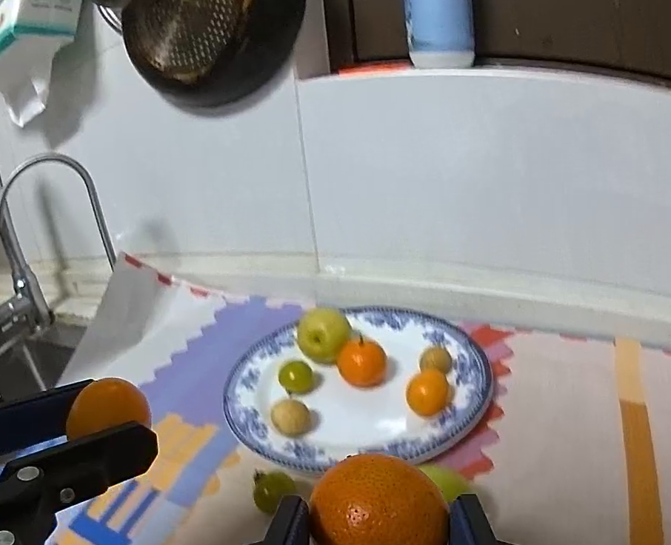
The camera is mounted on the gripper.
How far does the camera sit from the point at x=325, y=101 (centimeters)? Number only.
41.9
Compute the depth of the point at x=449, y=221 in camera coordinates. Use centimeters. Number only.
41.9
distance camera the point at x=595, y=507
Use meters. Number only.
0.222
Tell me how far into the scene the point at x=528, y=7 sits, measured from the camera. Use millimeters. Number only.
363
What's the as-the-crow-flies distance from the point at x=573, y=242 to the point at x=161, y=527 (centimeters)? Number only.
40.4
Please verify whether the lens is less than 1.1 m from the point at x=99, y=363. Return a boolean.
true
